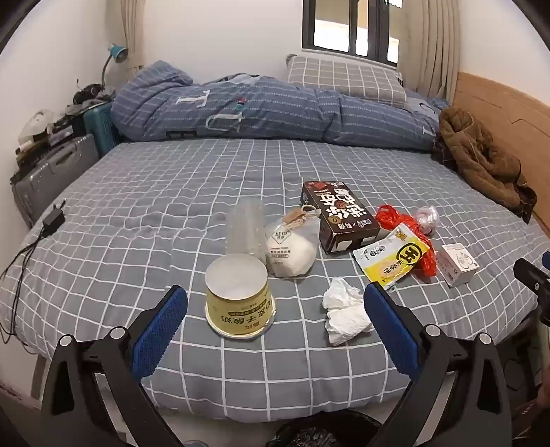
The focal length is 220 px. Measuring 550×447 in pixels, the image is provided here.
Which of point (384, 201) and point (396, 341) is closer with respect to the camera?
point (396, 341)

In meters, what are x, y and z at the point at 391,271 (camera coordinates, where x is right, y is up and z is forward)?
(0.174, -0.071, 0.288)

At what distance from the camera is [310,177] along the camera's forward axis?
1.862ft

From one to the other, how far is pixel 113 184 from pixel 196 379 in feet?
2.004

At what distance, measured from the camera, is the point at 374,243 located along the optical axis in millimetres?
337

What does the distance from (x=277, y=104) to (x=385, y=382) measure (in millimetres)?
866

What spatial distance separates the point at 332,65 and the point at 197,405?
1.352 m

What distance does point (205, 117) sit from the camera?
78.4 centimetres

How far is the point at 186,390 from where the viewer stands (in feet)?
0.585

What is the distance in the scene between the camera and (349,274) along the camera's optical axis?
30.9 cm

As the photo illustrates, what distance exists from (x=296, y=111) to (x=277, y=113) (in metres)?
0.076

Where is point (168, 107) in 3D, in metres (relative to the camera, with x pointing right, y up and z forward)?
(-0.470, 0.513, 0.781)

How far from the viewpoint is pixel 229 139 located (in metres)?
0.845

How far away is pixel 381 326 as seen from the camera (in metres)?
0.082

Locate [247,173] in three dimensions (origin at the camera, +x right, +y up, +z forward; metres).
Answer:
(-0.075, 0.135, 0.575)

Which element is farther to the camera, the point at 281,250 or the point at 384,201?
the point at 384,201

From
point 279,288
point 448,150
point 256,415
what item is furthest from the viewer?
point 448,150

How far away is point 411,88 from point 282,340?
5.095 ft

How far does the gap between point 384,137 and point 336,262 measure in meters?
0.758

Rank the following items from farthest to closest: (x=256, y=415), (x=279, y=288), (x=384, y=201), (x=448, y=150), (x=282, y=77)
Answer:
(x=282, y=77), (x=448, y=150), (x=384, y=201), (x=279, y=288), (x=256, y=415)

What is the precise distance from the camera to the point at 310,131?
2.659ft

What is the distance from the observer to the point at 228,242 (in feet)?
1.066

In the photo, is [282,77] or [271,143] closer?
[271,143]
